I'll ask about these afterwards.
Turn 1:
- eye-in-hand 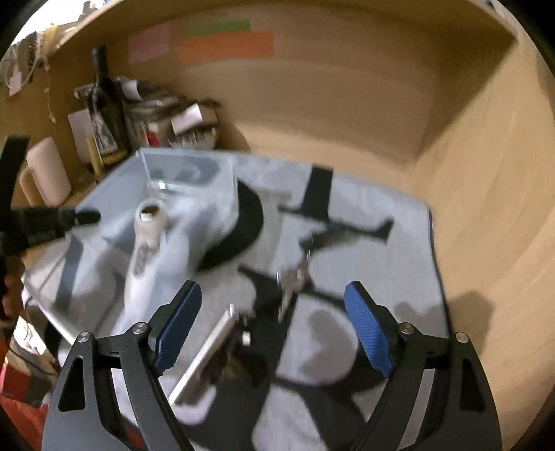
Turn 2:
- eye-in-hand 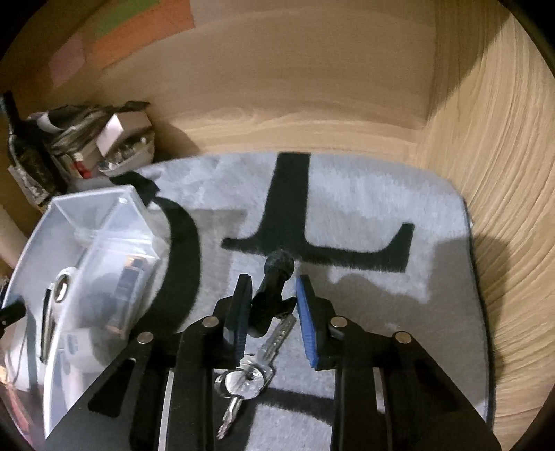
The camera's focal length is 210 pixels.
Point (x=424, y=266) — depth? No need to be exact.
Roughly 15 cm
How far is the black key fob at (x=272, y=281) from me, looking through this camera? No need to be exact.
Roughly 12 cm
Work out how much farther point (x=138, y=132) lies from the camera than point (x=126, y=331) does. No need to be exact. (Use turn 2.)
Roughly 14 cm
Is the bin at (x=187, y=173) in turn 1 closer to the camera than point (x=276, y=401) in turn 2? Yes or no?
No
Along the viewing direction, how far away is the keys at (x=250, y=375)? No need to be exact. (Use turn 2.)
Roughly 12 cm
